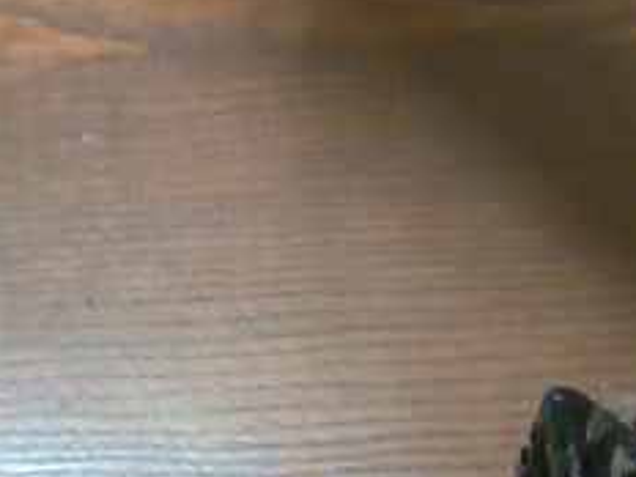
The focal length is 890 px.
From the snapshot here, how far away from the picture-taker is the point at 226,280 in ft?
0.884

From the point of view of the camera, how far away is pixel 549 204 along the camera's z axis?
0.283 meters

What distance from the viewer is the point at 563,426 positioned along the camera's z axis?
0.095 meters

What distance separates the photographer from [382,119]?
0.910ft

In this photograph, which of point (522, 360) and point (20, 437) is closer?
point (20, 437)

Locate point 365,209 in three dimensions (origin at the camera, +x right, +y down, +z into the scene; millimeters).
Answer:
(14, -9, 276)

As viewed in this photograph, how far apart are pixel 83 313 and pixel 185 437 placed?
0.047m

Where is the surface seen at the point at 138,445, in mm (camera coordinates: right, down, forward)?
(-53, 61, 264)

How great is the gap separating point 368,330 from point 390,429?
0.098ft

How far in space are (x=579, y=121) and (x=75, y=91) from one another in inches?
6.19

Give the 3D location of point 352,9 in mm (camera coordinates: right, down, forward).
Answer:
(10, -72, 278)

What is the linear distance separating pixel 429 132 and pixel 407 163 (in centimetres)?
1.2

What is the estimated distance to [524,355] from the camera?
0.919ft

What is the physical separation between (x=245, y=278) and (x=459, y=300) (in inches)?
2.57

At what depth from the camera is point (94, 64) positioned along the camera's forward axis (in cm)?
26.6

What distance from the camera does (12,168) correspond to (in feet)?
0.860

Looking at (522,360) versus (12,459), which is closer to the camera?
(12,459)

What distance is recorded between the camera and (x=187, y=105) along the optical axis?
0.270 m

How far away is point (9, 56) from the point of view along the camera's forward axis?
10.36 inches

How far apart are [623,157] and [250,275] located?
4.80 inches
